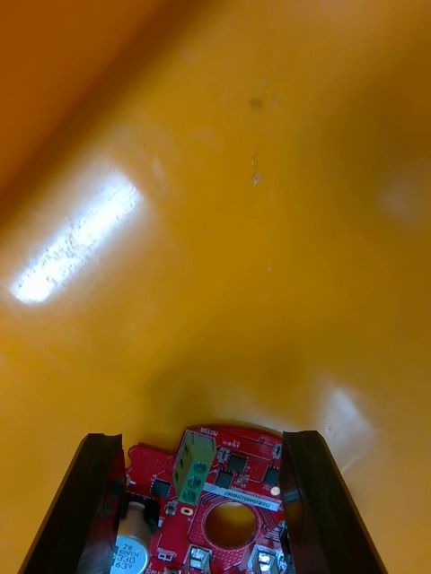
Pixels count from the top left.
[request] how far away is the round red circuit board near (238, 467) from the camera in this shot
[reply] 12.1 cm
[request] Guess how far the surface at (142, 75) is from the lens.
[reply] 9.5 cm
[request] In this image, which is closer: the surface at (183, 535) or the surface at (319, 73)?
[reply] the surface at (319, 73)
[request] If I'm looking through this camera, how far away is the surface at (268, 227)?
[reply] 10.5 cm
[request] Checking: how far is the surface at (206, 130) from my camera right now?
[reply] 9.8 cm
